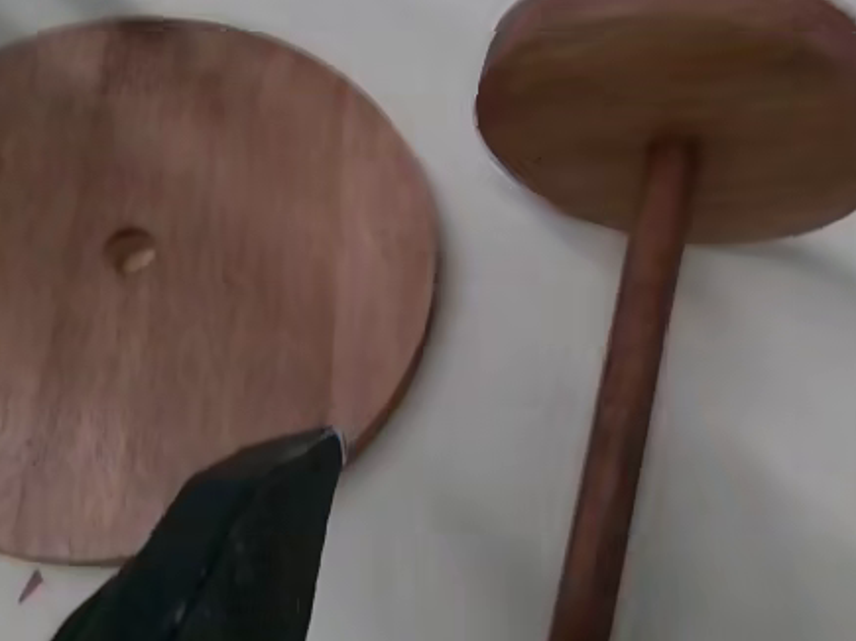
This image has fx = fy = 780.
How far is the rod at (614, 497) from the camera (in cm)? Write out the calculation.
Physical span ≈ 1.1 cm
Edge pixels: (579, 491), (635, 502)
Span in the image = √((635 − 579)² + (502 − 491)²) = 57 px
Depth = focal length × physical span ÷ span in the image = 780 × 1.1 ÷ 57 = 15.1 cm
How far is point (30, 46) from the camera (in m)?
0.21
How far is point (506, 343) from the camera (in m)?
0.21
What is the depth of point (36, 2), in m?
0.23
